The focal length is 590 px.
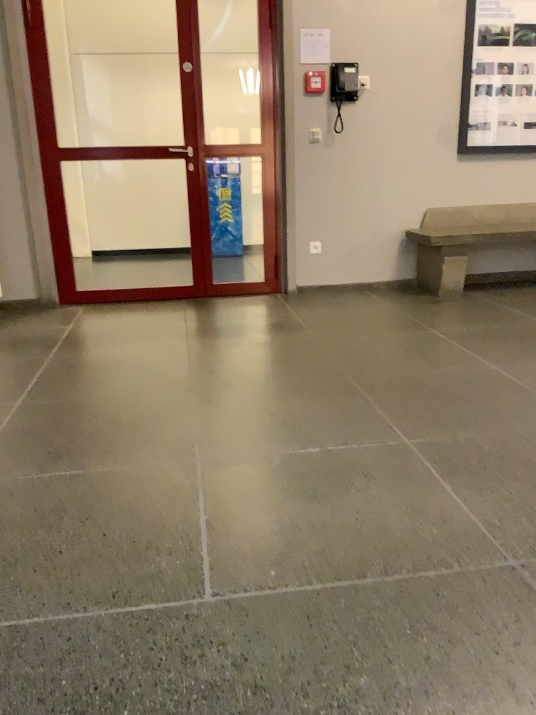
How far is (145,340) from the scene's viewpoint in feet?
11.3

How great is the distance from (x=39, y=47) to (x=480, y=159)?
3198 mm

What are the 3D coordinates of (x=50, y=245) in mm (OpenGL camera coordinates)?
(-1540, 738, -4227)

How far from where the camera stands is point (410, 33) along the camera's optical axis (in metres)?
4.21

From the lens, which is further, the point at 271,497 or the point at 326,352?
the point at 326,352

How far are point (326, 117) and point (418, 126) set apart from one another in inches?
27.7

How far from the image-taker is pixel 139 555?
148 centimetres

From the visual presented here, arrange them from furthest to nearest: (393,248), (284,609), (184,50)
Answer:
(393,248), (184,50), (284,609)

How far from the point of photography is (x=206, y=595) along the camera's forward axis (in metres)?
1.33

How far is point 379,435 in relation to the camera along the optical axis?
2129 mm

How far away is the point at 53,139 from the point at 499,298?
328 cm

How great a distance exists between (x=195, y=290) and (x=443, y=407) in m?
2.61

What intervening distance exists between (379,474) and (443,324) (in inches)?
77.7

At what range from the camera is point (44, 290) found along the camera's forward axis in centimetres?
434

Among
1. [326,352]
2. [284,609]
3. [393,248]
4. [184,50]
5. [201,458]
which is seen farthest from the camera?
[393,248]

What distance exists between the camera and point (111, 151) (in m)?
4.24

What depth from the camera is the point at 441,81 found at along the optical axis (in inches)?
170

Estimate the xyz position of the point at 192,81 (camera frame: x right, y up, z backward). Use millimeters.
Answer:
(-518, 1874, -4148)

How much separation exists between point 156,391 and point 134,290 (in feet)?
6.84

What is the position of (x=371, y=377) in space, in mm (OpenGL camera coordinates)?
(479, -126, -2725)

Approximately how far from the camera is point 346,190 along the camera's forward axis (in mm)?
4453

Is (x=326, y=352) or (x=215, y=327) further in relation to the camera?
(x=215, y=327)

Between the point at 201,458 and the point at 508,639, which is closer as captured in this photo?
the point at 508,639
